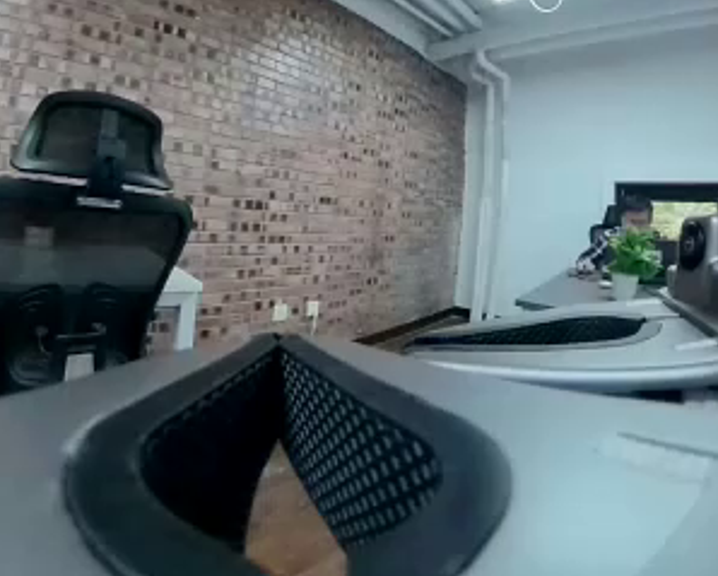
How far apart, point to point, are the chair at column 68, row 254 and the spot at pixel column 437, row 222?

2.96 meters

For the spot at pixel column 314, row 242 and the chair at column 68, row 254, whose distance to the camera is larger?

The spot at pixel column 314, row 242

How much farther from the viewer is the spot at pixel column 468, row 119 than the spot at pixel column 369, row 288?

0.63 meters

